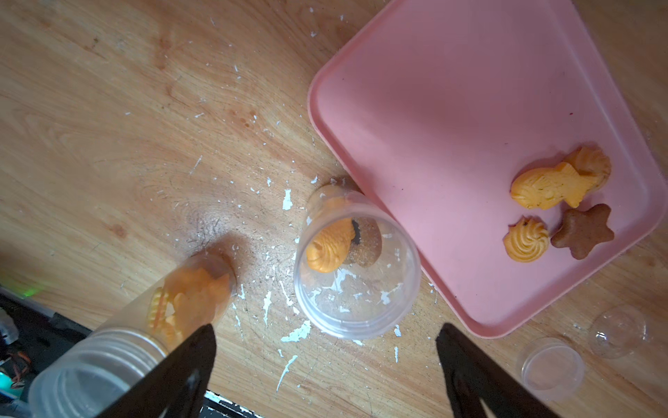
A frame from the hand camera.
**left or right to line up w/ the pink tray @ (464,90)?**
right

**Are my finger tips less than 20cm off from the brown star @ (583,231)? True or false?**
false

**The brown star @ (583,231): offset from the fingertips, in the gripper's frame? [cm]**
right: 23.7; down: 3.1; forward: 12.3

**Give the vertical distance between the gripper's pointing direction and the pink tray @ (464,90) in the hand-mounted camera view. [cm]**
up: 7.9

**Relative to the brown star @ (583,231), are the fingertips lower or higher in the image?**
lower

